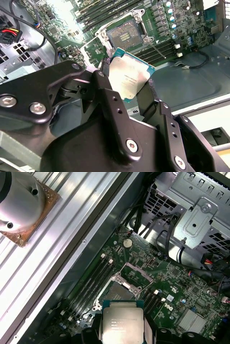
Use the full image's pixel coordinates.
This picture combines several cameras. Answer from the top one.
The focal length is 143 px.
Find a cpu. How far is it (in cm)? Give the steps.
Pixel: (129, 76)
Endpoints: (109, 66), (143, 86)
Apparent size = √((143 − 109)² + (86 − 66)²) = 39 px
Real size ≈ 4.2 cm
Distance = focal length × real size ÷ apparent size = 143 × 4.2 ÷ 39 = 15.4 cm
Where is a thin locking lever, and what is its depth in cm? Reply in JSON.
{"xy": [157, 50], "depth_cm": 29.7}
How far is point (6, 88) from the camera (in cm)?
6.4
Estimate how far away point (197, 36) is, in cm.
28.3
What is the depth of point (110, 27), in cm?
27.3
